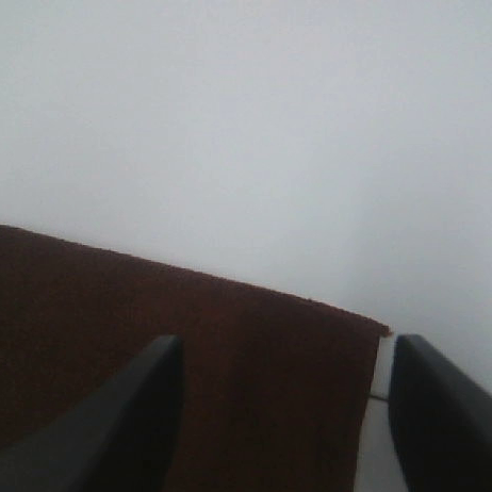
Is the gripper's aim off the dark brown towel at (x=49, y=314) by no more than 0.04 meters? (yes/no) No.
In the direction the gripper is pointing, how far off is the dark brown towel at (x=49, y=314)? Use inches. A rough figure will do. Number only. 3
